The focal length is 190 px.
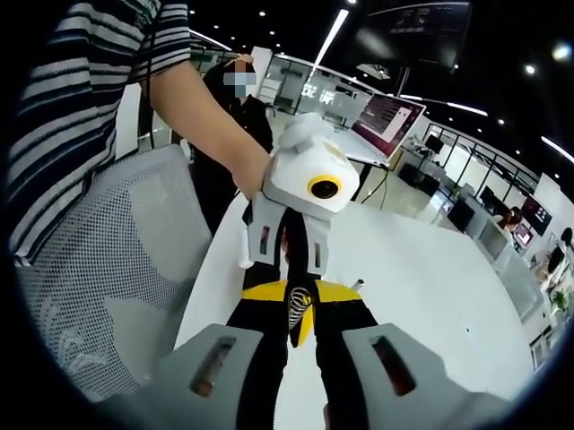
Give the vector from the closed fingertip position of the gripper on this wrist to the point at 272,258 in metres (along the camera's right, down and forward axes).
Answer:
(-0.023, -0.019, 0.026)

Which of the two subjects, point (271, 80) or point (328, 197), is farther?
point (271, 80)

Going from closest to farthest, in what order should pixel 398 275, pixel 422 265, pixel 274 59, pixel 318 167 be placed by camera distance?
1. pixel 318 167
2. pixel 398 275
3. pixel 422 265
4. pixel 274 59

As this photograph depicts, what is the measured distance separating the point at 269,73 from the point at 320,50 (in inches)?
60.47

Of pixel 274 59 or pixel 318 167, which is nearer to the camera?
pixel 318 167

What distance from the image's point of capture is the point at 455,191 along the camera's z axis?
3.677 metres

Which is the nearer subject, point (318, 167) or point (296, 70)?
point (318, 167)

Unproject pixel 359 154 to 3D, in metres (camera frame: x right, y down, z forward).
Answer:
(0.219, -0.175, 0.604)

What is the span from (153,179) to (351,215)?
53.5 centimetres

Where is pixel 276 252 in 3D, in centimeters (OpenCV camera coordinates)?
(-1.5, 3.9, 15.7)

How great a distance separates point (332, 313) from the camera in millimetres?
75

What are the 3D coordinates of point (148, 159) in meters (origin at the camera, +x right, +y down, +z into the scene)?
(-0.180, -0.057, 0.178)

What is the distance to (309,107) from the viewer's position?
15.571 ft

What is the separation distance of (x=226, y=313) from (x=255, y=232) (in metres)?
0.151

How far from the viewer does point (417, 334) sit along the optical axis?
0.252 metres

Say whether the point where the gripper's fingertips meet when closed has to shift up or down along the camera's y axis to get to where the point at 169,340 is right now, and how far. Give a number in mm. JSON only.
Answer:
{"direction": "down", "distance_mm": 124}

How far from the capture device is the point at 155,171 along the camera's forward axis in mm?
191

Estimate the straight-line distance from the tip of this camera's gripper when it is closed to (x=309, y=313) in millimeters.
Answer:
36

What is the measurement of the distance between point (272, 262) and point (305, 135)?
0.109 metres

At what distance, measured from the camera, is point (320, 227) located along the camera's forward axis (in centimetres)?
18.7

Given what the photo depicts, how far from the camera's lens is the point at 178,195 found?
23.3cm

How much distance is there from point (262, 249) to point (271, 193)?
0.049 metres

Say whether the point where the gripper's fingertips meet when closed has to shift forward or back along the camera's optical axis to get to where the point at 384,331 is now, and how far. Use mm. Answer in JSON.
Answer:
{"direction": "back", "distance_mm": 68}

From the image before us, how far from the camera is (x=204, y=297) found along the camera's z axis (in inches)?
8.78

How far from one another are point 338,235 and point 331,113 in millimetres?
5125

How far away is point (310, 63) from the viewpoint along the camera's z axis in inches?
159.68

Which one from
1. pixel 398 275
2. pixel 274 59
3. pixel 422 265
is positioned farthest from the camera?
pixel 274 59
